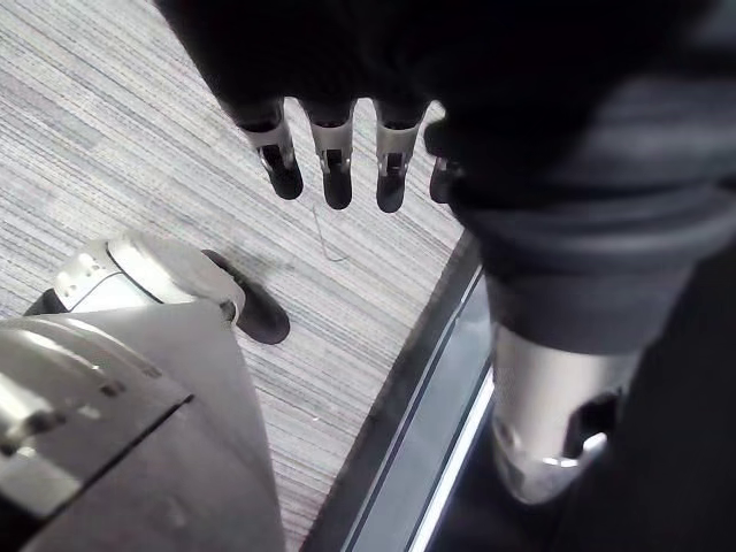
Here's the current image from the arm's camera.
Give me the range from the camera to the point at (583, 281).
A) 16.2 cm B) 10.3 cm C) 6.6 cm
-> C
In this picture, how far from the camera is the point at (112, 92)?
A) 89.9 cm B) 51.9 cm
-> B
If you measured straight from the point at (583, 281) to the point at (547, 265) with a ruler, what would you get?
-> 0.7 cm.
